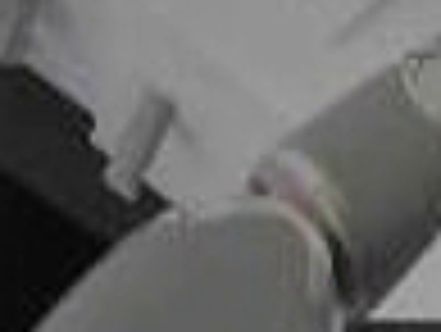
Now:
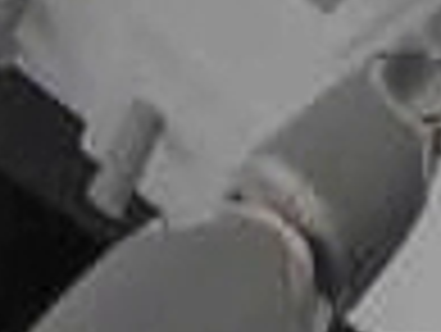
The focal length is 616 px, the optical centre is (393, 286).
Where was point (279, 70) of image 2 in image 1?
[286, 52]
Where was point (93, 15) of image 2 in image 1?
[106, 8]
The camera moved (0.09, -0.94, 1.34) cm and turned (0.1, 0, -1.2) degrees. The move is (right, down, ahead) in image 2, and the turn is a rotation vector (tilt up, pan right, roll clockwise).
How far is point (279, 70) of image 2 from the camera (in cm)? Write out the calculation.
In image 1: (286, 52)
Lens distortion: too large to triangulate
Depth by eye ≈ 18.8 cm
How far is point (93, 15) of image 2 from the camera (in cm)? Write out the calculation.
In image 1: (106, 8)
Lens distortion: too large to triangulate
Depth by eye ≈ 21.9 cm
